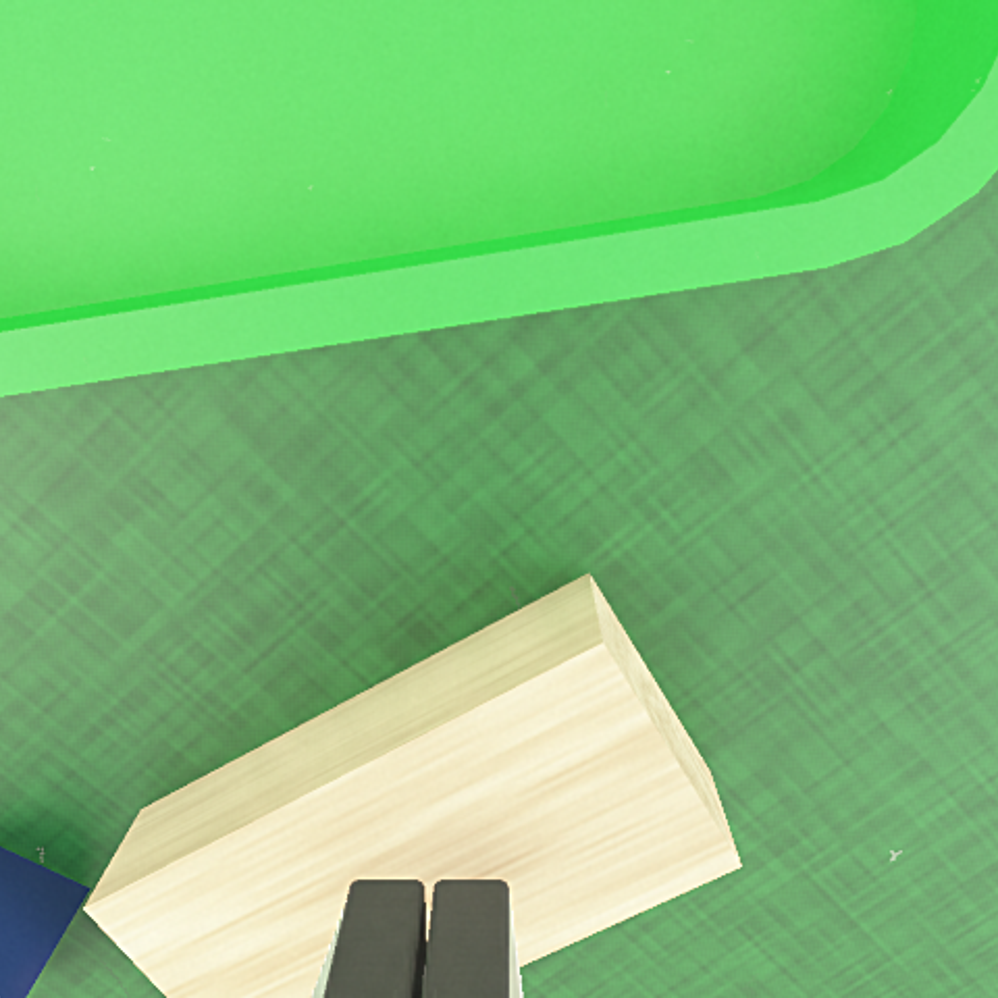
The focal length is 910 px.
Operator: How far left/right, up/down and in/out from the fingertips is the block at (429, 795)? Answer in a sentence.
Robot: Relative to the gripper's fingertips, the block at (429, 795) is positioned 0.0 inches to the left, 0.6 inches up and 0.3 inches forward.
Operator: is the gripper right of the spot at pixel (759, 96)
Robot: nope
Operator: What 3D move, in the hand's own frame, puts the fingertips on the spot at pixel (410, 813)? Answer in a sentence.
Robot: In the end effector's own frame, reaching the spot at pixel (410, 813) takes a move of 0.1 inches to the left, 0.5 inches up and 0.3 inches forward.
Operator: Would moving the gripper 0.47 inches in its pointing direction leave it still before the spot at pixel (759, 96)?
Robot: yep
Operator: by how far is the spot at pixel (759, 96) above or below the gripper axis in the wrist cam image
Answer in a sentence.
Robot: The up/down move of the end effector in its own frame that lines it up with the spot at pixel (759, 96) is 4.1 inches up.
